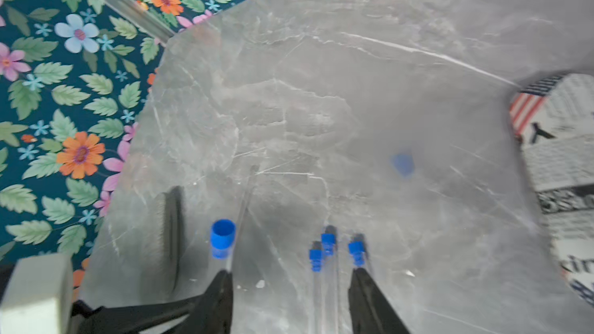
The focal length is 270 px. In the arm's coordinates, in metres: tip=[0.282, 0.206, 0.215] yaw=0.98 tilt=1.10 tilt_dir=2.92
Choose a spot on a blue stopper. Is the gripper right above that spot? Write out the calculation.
Blue stopper: pixel (402, 161)
Going straight down, the gripper lands at: (415, 291)
Error right in the image ≈ 0.013 m (measured in the arm's xy plane; from this camera angle, the point appears left of the landing spot)
Error up in the image ≈ 0.115 m
Image right, in the arm's axes = (cos(yaw), sin(yaw)) = (cos(0.98), sin(0.98)) = (0.557, 0.830)
Image up, in the arm's axes = (-sin(yaw), cos(yaw)) = (-0.830, 0.557)
Move = error right × image right + error up × image up = 0.013 × (0.557, 0.830) + 0.115 × (-0.830, 0.557) = (-0.088, 0.075) m
Target = tip + move = (0.282, 0.206) + (-0.088, 0.075) = (0.194, 0.281) m
Length of the move = √((-0.088)² + 0.075²) = 0.116 m
Lined up (within 0.02 m)? 0.116 ≥ 0.02, so no
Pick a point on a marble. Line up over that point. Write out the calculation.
Marble: pixel (376, 59)
Going straight down, the gripper lands at: (415, 291)
Error right in the image ≈ 0.008 m (measured in the arm's xy plane; from this camera angle, the point appears left of the landing spot)
Error up in the image ≈ 0.252 m
Image right, in the arm's axes = (cos(yaw), sin(yaw)) = (cos(0.98), sin(0.98)) = (0.557, 0.830)
Image up, in the arm's axes = (-sin(yaw), cos(yaw)) = (-0.830, 0.557)
Move = error right × image right + error up × image up = 0.008 × (0.557, 0.830) + 0.252 × (-0.830, 0.557) = (-0.205, 0.147) m
Target = tip + move = (0.282, 0.206) + (-0.205, 0.147) = (0.077, 0.353) m
Length of the move = √((-0.205)² + 0.147²) = 0.252 m
Lined up before moving (within 0.02 m)? 0.252 ≥ 0.02, so no
